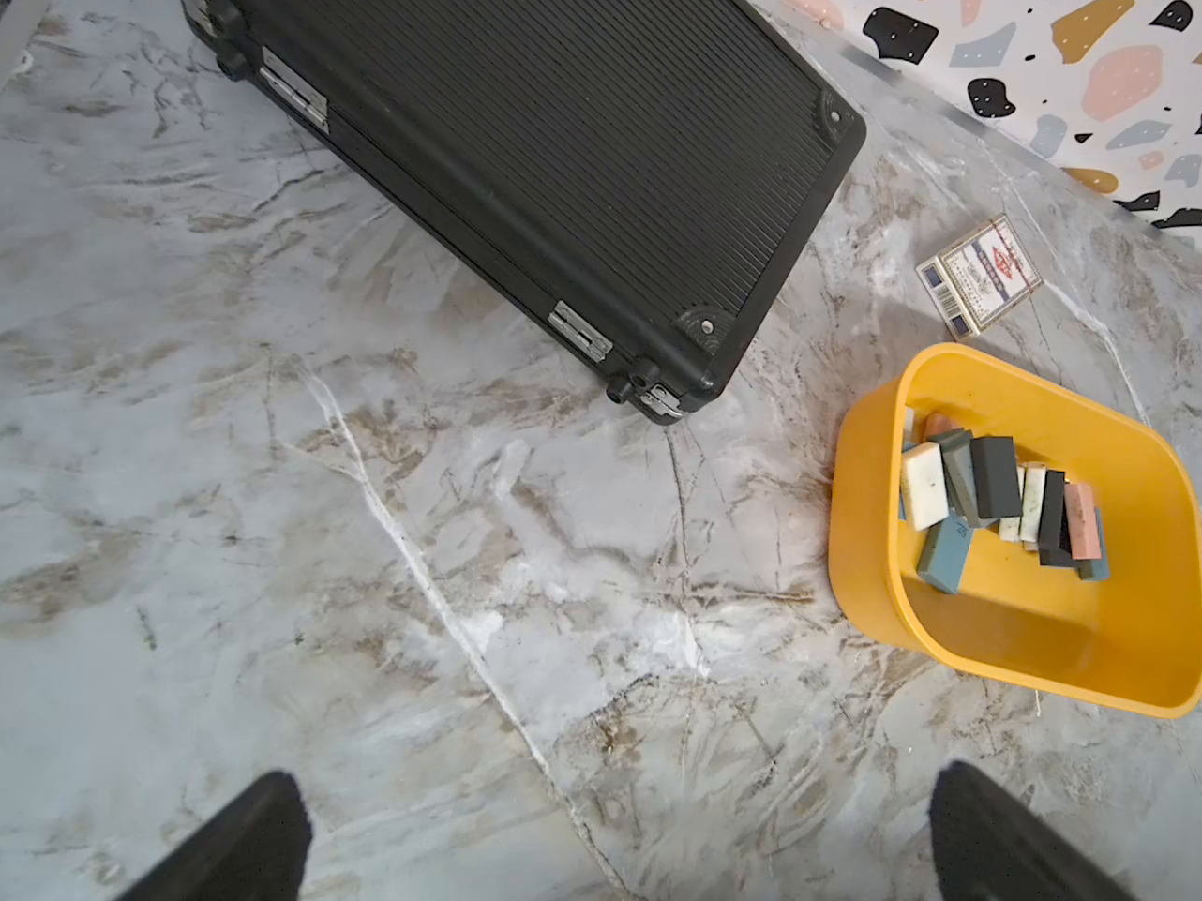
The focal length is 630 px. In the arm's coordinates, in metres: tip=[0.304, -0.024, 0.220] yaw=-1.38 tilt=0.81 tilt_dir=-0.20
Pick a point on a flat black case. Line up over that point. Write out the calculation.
Flat black case: pixel (527, 100)
Going straight down, the gripper lands at: (447, 683)
Gap right in the picture ~ 0.012 m
Gap up in the picture ~ 0.240 m
Picture right, in the arm's axes = (cos(yaw), sin(yaw)) = (cos(-1.38), sin(-1.38)) = (0.190, -0.982)
Picture up, in the arm's axes = (-sin(yaw), cos(yaw)) = (0.982, 0.190)
Move = gap right * picture right + gap up * picture up = 0.012 * (0.190, -0.982) + 0.240 * (0.982, 0.190) = (0.238, 0.034) m
New position = tip + move = (0.304, -0.024) + (0.238, 0.034) = (0.542, 0.010) m
Length of the move = sqrt(0.238**2 + 0.034**2) = 0.240 m
Lined up before the move (within 0.02 m)? 0.240 >= 0.02, so no
